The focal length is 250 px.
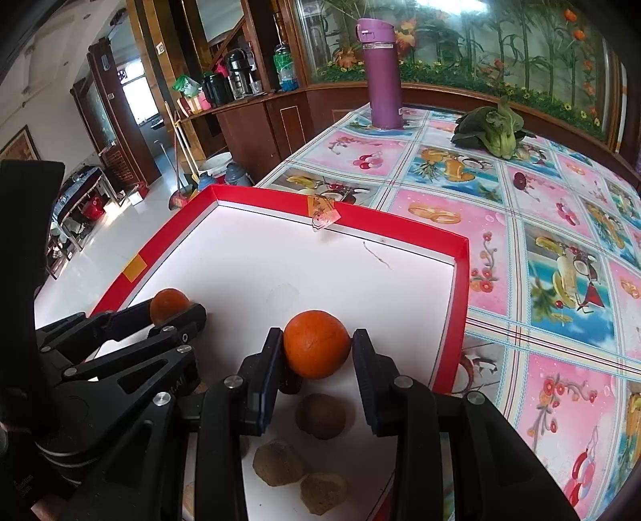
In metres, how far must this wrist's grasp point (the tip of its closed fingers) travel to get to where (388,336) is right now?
0.046

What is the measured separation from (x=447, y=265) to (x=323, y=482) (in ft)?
0.548

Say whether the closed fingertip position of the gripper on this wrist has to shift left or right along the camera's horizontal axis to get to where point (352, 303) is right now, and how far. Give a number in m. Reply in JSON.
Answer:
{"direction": "right", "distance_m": 0.023}

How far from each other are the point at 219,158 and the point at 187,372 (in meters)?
1.886

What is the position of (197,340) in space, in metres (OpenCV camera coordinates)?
(-0.086, 0.050, 0.157)

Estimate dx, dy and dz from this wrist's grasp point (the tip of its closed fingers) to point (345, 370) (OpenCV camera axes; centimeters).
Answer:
(1.5, 2.1, 0.5)

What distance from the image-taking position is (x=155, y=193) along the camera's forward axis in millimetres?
2416

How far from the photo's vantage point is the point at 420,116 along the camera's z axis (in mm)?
428

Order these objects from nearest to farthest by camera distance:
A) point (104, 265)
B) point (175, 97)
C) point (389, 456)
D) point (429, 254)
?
1. point (389, 456)
2. point (429, 254)
3. point (175, 97)
4. point (104, 265)

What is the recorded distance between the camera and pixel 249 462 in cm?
10.2

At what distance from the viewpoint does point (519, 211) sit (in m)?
0.200

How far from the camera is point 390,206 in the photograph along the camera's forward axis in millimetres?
234

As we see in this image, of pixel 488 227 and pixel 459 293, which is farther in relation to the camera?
pixel 488 227

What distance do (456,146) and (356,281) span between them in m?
0.318

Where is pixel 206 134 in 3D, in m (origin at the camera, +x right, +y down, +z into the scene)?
(-0.899, -1.106, 1.641)

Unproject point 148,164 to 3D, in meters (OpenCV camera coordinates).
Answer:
(-2.354, -1.482, 2.608)

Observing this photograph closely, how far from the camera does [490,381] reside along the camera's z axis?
11.3 centimetres

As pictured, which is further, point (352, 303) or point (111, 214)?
point (111, 214)

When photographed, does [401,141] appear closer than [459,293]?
No

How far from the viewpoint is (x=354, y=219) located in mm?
193

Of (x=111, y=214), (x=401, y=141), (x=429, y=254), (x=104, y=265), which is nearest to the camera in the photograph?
(x=429, y=254)

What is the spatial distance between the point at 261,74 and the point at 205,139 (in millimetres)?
808

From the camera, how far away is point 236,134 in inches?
52.95

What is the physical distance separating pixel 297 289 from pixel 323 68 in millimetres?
1409

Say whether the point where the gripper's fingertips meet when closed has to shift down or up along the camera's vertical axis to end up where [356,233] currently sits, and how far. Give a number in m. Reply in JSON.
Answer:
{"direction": "up", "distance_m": 0.067}

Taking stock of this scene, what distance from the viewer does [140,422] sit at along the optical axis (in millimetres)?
50

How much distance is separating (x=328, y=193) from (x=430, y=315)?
0.579 ft
